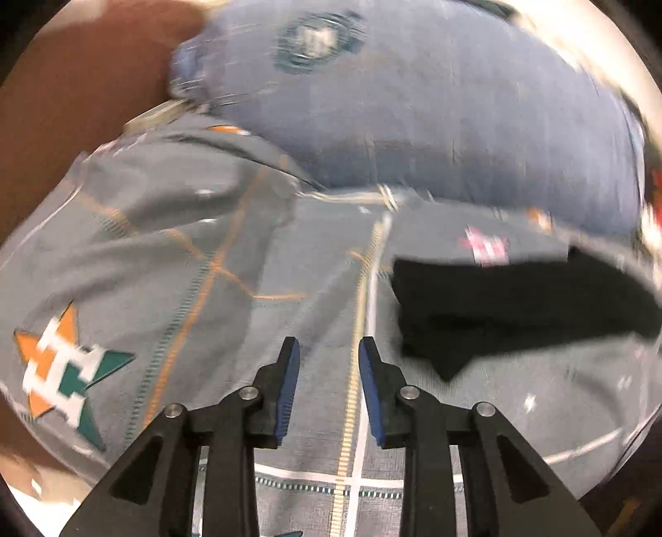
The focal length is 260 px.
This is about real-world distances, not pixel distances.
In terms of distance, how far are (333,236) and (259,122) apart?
0.870 feet

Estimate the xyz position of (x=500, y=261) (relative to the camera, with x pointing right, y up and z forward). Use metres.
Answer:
(0.219, 0.020, 0.274)

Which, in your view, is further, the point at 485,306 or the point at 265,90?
the point at 265,90

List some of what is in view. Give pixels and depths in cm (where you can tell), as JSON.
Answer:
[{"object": "brown headboard", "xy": [75, 124]}, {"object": "pants", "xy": [497, 314], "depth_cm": 19.7}, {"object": "pillow", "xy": [414, 124], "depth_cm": 35.8}]

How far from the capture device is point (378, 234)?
0.304 m

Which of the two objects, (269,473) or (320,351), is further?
(320,351)

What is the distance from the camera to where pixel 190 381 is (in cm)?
16.1

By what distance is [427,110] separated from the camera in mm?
343

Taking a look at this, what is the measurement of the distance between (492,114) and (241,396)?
531 millimetres

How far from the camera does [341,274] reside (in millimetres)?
253

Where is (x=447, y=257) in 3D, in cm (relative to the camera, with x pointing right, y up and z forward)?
(13.9, 2.3, 28.0)

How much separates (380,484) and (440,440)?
12.8 centimetres

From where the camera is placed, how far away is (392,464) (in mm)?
143

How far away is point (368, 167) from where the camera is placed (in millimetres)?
410

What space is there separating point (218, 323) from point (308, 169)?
321 mm

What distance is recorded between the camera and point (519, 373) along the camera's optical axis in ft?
0.565

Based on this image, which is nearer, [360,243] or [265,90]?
[360,243]

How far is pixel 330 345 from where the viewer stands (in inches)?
8.27
